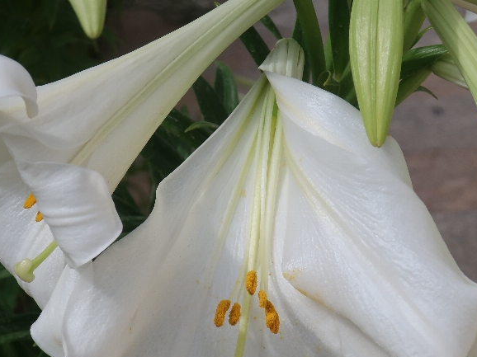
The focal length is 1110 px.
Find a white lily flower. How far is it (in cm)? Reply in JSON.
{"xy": [272, 280], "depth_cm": 33.6}
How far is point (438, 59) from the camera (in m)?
0.348
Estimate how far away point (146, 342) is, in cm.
33.1
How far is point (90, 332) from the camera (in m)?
0.308
